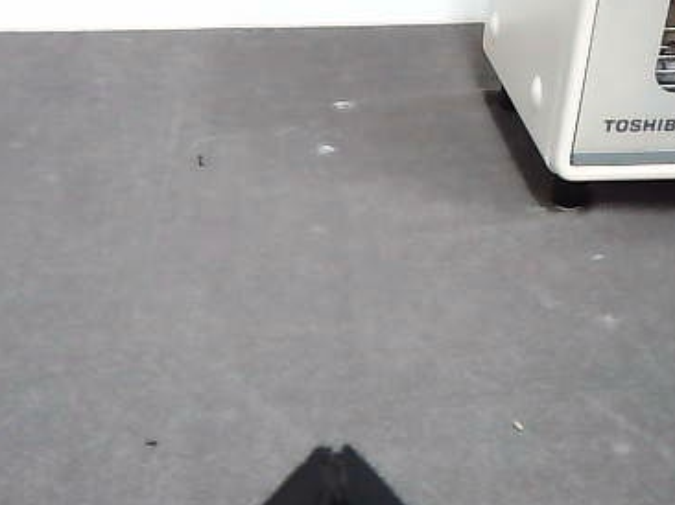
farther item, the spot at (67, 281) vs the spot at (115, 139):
The spot at (115, 139).
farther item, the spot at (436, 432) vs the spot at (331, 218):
The spot at (331, 218).
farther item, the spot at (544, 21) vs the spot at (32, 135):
The spot at (32, 135).
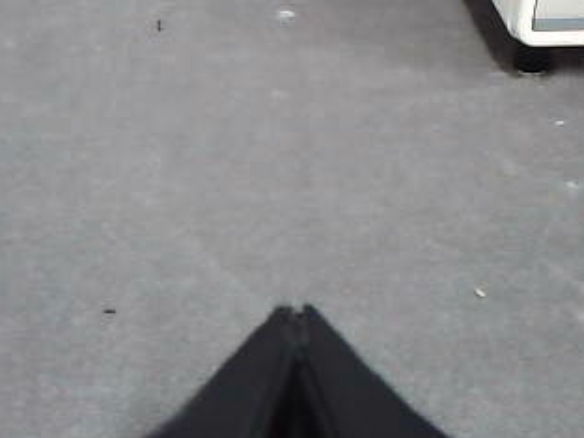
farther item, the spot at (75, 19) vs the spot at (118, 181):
The spot at (75, 19).
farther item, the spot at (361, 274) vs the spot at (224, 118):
The spot at (224, 118).
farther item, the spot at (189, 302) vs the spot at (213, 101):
The spot at (213, 101).
